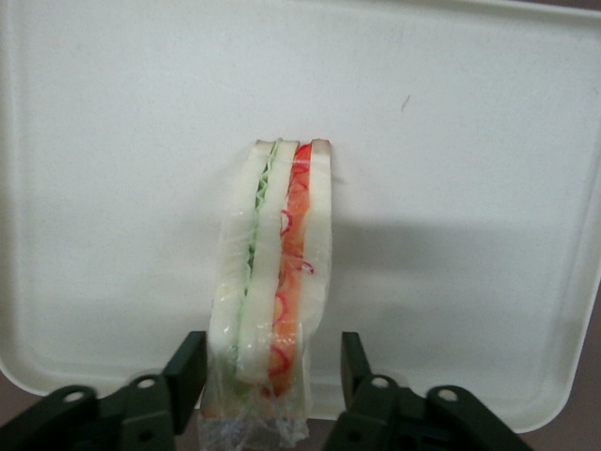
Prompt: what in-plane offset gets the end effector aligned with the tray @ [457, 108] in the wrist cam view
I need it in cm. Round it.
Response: 11 centimetres to the right and 11 centimetres up in the tool frame.

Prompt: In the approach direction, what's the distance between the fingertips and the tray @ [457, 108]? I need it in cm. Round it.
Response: Still 7 centimetres.

